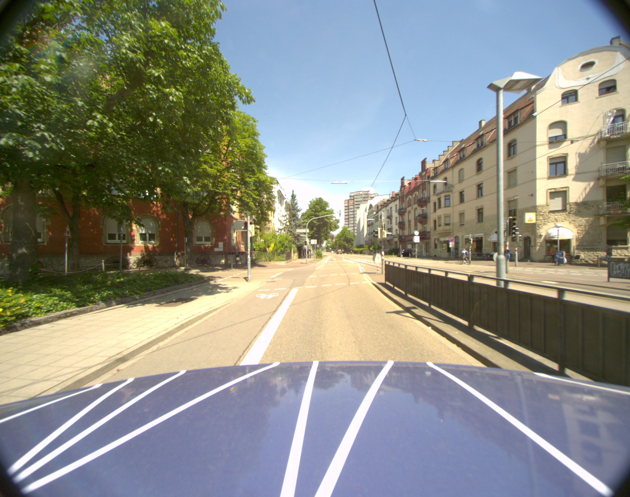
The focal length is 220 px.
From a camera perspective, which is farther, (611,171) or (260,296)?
(611,171)

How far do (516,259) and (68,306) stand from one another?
113 feet

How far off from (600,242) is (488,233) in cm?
942

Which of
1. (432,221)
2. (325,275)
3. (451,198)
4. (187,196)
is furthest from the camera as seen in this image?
(432,221)

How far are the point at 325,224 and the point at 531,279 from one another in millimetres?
35394

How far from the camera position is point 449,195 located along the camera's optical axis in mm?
36840

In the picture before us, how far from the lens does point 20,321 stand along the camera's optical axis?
4226 mm

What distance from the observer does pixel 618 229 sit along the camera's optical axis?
1837cm

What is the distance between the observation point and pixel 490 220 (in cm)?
2868

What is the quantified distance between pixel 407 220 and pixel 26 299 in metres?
58.3

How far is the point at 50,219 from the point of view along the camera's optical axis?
5.91 meters

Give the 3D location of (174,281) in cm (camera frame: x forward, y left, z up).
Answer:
(874, 560, -122)

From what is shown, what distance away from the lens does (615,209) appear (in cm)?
1944

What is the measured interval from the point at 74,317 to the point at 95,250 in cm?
1716

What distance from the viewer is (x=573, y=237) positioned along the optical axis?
70.2ft

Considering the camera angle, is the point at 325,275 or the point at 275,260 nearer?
the point at 325,275

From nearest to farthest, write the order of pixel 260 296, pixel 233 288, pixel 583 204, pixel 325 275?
pixel 260 296 < pixel 233 288 < pixel 325 275 < pixel 583 204

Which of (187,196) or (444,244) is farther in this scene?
(444,244)

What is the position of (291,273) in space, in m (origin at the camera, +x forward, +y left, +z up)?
(16.61, 1.85, -1.68)

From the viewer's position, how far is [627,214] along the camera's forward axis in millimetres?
19478

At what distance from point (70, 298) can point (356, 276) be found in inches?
518

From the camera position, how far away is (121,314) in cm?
583

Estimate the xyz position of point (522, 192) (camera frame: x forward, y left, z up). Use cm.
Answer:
(2434, -2266, 648)
